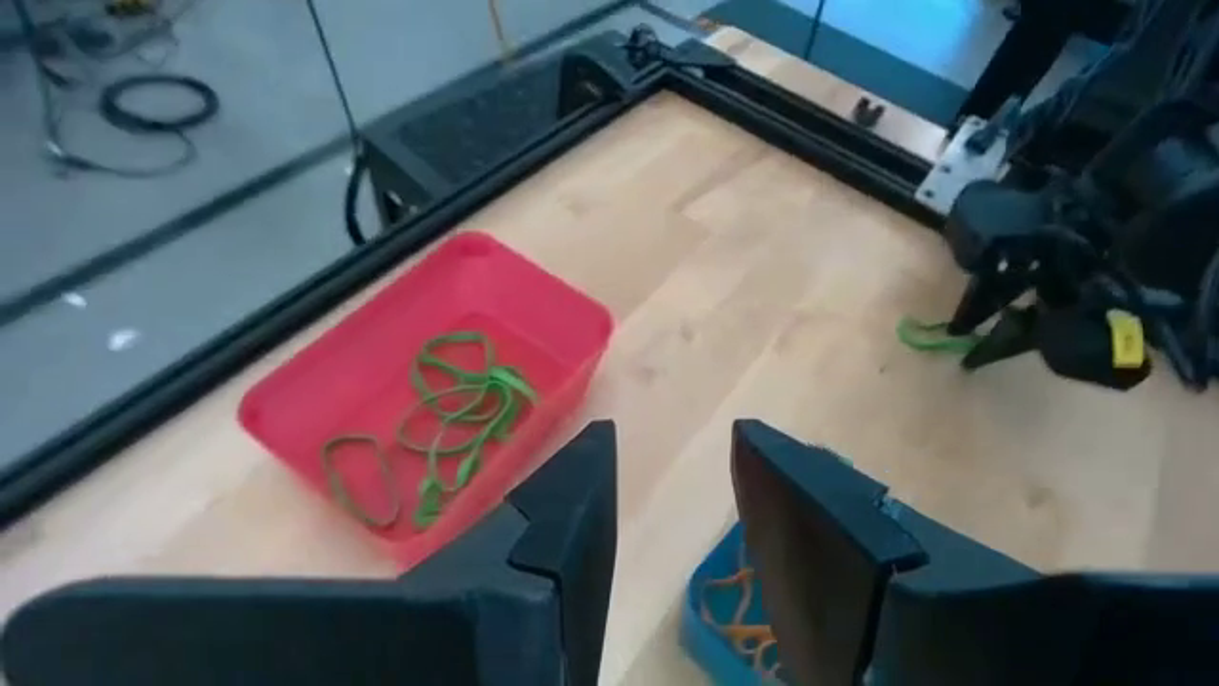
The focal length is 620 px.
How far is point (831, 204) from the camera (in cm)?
59.6
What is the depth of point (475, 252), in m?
0.404
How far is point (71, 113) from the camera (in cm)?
173.9
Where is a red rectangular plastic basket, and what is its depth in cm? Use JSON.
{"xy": [326, 389], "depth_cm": 36.0}
